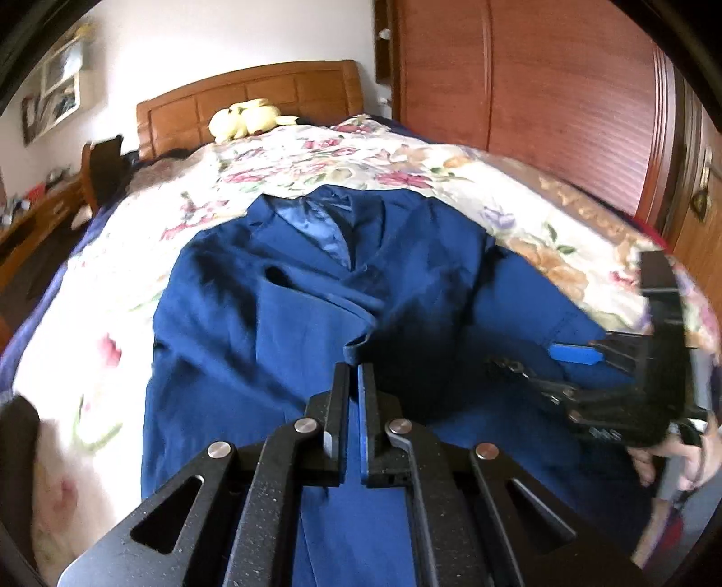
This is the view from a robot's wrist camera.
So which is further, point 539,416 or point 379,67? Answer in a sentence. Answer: Point 379,67 is farther.
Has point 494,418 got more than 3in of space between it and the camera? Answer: yes
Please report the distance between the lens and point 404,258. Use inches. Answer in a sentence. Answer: Point 404,258 sits about 13.2in away.
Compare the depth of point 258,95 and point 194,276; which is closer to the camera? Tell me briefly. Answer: Point 194,276, by the look of it.
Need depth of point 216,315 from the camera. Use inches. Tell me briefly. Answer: Roughly 9.7in.
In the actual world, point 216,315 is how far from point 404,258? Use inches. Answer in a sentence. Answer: It comes to 8.8in.
